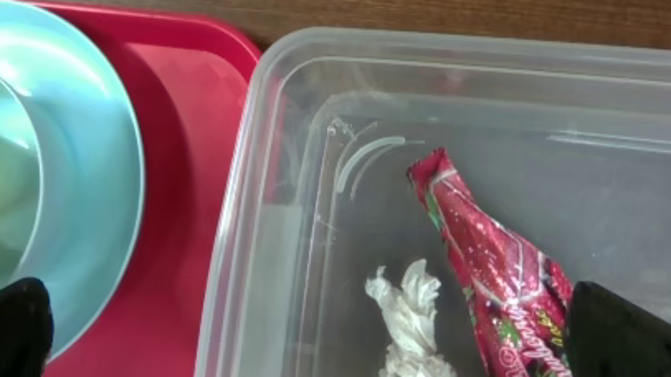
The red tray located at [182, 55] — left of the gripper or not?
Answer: Yes.
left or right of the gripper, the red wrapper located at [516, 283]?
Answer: right
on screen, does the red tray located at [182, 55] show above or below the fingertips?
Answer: The red tray located at [182, 55] appears above the fingertips in the frame.
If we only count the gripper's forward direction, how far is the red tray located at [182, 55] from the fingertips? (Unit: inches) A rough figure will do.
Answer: Close to 7 inches.
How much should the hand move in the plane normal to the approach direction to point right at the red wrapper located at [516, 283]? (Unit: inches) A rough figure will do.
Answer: It's 3 inches right and 3 inches down in the gripper's frame.
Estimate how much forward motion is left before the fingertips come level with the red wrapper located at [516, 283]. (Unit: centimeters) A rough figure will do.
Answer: 9 centimeters ahead.
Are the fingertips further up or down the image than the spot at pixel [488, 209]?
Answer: The fingertips are further down in the image.
